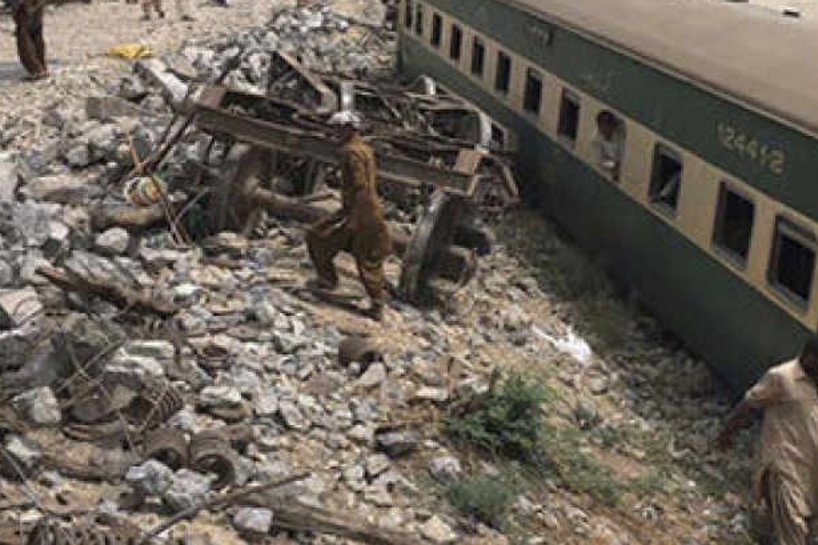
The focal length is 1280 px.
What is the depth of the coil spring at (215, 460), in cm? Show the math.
Edge pixels: (220, 430), (220, 483)
Actual size ≈ 28.5 cm
Size in pixels = 483 − 430 = 53 px
Distance from the camera = focal length × actual size / size in pixels = 1280 × 28.5 / 53 = 688.3 cm
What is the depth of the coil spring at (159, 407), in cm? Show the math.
Edge pixels: (130, 422), (179, 390)
Actual size ≈ 34.0 cm
Size in pixels = √((179 − 130)² + (422 − 390)²) = 59 px
Distance from the camera = focal length × actual size / size in pixels = 1280 × 34.0 / 59 = 737.6 cm
